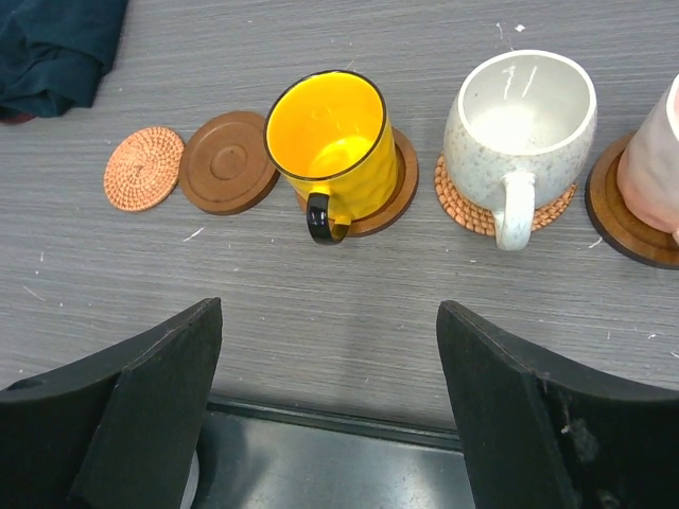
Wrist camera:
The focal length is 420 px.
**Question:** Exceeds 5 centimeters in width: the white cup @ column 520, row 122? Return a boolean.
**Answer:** true

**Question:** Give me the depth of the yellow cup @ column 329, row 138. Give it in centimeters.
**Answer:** roughly 36 centimeters

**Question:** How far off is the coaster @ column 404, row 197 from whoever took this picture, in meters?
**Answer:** roughly 0.34 meters

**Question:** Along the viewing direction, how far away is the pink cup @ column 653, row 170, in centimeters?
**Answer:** roughly 25 centimeters

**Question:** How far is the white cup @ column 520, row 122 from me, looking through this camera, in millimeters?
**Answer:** roughly 294 millimeters

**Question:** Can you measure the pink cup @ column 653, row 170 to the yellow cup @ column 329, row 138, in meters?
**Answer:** roughly 0.23 meters

